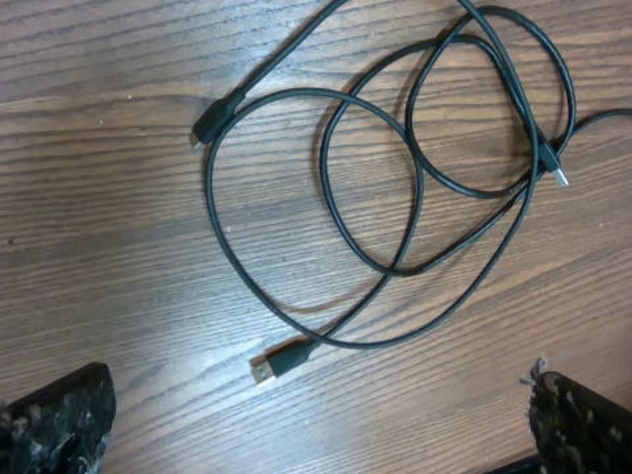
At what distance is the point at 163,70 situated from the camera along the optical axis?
0.22 meters

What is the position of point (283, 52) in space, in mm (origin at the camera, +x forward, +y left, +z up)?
(230, 17, 99)

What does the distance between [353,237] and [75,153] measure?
165mm

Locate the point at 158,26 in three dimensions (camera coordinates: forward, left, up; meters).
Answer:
(0.214, 0.078, 0.105)

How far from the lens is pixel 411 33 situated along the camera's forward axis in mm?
246

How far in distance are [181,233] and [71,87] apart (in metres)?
0.09

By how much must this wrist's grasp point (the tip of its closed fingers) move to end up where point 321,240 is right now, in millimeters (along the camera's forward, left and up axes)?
(179, -2, 32)

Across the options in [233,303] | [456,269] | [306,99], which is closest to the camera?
[306,99]

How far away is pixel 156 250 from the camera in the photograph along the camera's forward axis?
25.1 centimetres

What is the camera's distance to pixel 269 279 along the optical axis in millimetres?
274

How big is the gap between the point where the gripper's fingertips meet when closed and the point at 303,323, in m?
0.20

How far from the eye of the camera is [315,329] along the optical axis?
29.5 centimetres

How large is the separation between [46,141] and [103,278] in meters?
0.08

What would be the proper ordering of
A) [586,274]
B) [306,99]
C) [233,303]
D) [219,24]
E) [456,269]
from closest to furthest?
[219,24]
[306,99]
[233,303]
[456,269]
[586,274]

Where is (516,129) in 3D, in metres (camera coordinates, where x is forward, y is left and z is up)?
(0.283, -0.135, 0.072)

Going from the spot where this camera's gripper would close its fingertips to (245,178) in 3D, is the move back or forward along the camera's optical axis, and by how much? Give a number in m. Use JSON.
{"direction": "forward", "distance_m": 0.154}

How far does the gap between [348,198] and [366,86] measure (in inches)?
2.66

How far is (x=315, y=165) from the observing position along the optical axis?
25.7cm

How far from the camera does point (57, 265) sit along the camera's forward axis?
9.43 inches

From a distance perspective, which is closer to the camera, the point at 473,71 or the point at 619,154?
the point at 473,71

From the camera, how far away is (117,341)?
263 mm

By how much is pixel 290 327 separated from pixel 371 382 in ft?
0.28

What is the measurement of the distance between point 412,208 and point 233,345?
14.9cm

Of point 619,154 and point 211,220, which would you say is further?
point 619,154

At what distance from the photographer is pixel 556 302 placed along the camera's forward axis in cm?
34.5

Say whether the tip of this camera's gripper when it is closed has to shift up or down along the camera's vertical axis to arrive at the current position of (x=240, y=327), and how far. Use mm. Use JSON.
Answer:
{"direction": "down", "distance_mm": 25}

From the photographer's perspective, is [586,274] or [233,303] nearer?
[233,303]
